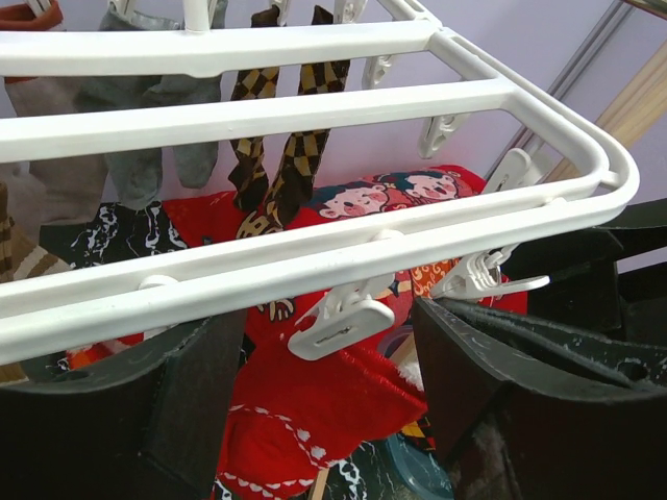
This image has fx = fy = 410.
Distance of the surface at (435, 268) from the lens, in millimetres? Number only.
628
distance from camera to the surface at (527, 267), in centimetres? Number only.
22.7
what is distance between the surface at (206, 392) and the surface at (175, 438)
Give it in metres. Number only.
0.021
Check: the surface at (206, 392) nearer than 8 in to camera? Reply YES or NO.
YES.
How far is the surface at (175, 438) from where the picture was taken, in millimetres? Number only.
84
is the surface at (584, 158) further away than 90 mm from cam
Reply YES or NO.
YES.
